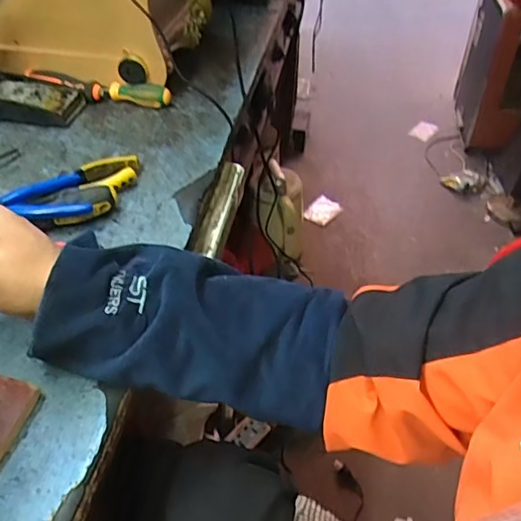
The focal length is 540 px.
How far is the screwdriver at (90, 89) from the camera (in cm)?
73.9
